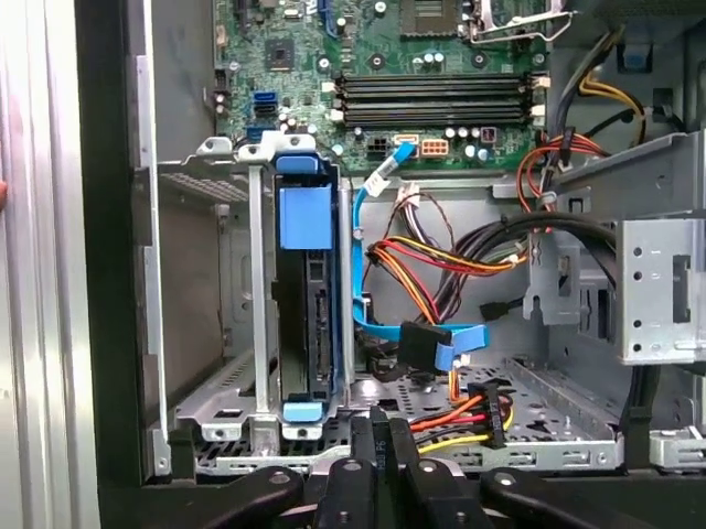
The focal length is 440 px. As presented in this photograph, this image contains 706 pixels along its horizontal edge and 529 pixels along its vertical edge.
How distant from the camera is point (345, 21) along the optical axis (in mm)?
316

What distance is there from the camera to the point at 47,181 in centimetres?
34.3

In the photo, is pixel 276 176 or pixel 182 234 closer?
pixel 276 176

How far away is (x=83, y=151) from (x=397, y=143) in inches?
8.02

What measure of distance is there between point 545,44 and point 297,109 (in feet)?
0.61

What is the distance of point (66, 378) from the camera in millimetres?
349

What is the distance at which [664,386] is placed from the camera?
200mm

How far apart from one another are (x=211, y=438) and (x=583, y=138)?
0.927 ft

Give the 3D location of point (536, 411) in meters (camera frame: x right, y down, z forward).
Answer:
(0.100, 0.077, 0.237)

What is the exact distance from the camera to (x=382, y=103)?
0.32 m

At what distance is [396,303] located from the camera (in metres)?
0.34

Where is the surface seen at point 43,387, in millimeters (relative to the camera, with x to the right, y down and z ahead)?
(-250, 95, 349)

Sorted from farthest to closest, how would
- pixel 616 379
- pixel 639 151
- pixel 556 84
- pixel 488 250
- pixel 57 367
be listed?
1. pixel 57 367
2. pixel 556 84
3. pixel 488 250
4. pixel 616 379
5. pixel 639 151

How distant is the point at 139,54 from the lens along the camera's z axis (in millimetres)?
172

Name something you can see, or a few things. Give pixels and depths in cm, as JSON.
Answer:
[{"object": "disk", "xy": [321, 331], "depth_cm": 19.2}, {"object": "drive cage", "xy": [221, 330], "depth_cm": 32.7}]

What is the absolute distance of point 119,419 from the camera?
17.2cm

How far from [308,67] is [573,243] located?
0.726 ft

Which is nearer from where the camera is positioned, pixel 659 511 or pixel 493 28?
pixel 659 511
